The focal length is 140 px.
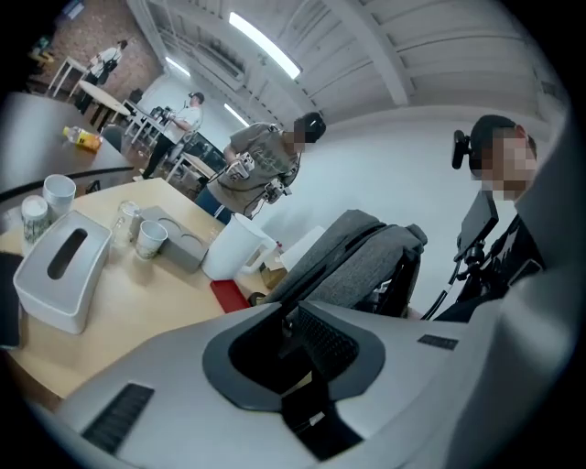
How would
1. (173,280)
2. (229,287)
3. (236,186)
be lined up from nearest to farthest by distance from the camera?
(173,280), (229,287), (236,186)

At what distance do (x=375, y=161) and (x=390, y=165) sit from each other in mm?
160

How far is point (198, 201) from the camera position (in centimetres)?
92.7

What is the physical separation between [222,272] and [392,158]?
1.391 meters

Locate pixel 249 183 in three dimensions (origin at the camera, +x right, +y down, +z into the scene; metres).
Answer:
(-0.290, -0.338, 0.895)

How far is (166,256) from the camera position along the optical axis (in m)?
0.328

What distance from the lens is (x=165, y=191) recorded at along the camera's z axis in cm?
59.8

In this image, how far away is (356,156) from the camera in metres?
1.220

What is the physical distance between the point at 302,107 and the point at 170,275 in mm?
3097

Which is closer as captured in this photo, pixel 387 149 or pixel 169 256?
pixel 169 256

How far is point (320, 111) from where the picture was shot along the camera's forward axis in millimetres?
2135

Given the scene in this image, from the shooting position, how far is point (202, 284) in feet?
1.293

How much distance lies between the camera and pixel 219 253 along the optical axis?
0.449 meters

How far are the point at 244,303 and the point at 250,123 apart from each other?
5114 millimetres

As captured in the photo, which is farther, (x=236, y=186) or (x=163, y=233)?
(x=236, y=186)

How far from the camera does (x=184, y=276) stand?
0.355 m

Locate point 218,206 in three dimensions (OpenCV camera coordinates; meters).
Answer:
(-0.542, -0.194, 0.942)

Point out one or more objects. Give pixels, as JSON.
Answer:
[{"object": "zip", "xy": [352, 243]}]
